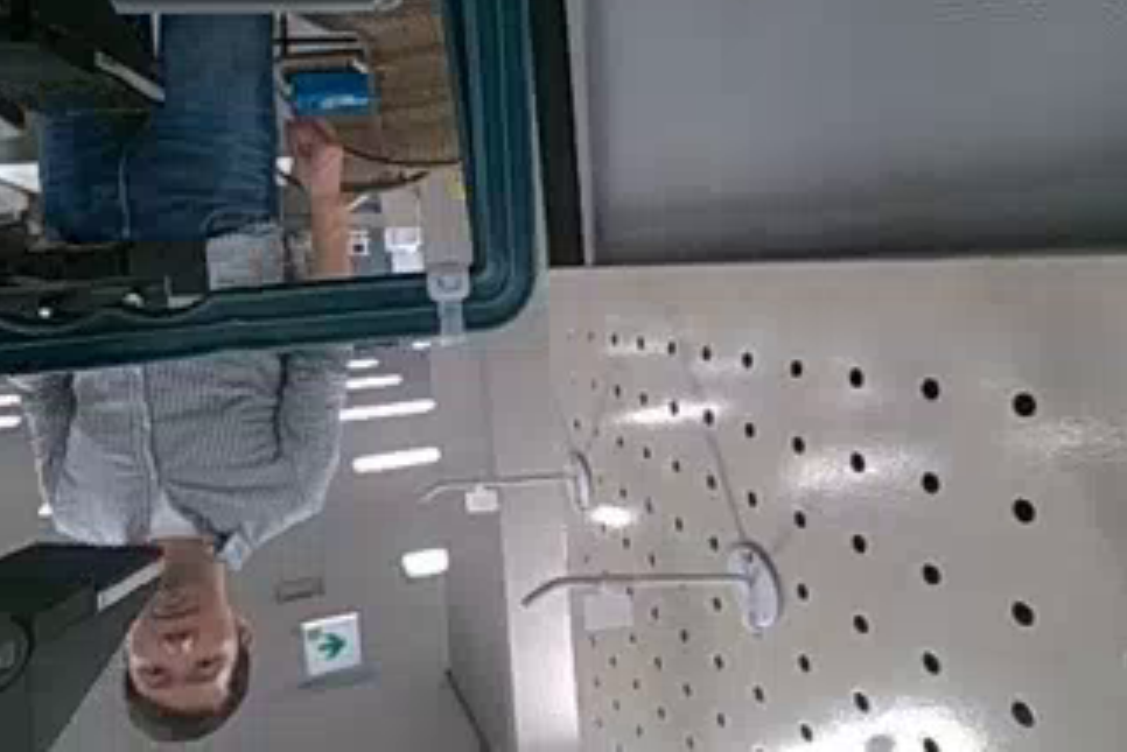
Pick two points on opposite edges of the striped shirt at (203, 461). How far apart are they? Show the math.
True size ≈ 47.0 cm
Opposite edges: (43, 483), (338, 444)
Size in the image = √((338 − 43)² + (483 − 444)²) = 298 px
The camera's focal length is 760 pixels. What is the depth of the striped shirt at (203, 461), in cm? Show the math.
Depth = focal length × true size / size in the image = 760 × 47.0 / 298 = 119.9 cm
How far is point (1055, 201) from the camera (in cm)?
21.3
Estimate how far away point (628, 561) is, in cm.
43.0
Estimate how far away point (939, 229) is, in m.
0.250
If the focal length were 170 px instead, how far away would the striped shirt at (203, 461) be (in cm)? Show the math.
Depth = focal length × true size / size in the image = 170 × 47.0 / 298 = 26.8 cm
